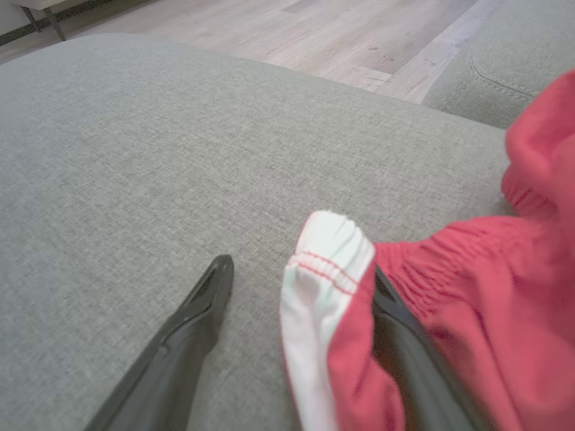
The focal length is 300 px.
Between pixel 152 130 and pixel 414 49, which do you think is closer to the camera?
pixel 152 130

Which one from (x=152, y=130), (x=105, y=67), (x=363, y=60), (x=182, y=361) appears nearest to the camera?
(x=182, y=361)

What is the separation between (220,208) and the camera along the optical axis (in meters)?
0.13

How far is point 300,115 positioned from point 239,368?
0.484 ft

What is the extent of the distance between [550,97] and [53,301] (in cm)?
19.4

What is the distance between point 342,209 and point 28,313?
0.13 meters

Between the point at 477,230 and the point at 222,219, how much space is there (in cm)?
9.6

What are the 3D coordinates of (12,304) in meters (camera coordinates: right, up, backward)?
(-0.103, -0.033, -0.105)

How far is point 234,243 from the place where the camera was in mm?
117

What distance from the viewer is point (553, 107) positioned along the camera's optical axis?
103 millimetres

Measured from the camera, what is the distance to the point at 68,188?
14.7cm

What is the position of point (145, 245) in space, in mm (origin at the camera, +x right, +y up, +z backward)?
(-57, -12, -118)

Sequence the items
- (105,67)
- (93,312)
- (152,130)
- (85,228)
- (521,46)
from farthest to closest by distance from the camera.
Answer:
(521,46)
(105,67)
(152,130)
(85,228)
(93,312)

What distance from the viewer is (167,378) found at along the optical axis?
61 millimetres

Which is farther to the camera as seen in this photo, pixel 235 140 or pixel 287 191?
pixel 235 140

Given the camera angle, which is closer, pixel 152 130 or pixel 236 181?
pixel 236 181

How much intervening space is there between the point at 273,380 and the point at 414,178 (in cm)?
10.9

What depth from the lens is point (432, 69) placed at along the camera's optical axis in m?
0.98

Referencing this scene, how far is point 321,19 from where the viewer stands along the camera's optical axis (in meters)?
1.34

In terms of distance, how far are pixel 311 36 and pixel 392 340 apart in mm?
1372

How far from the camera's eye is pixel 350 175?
144 millimetres

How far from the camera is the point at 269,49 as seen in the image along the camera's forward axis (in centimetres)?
117.1

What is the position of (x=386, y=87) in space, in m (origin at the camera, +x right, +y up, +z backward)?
(0.302, 0.390, -0.929)
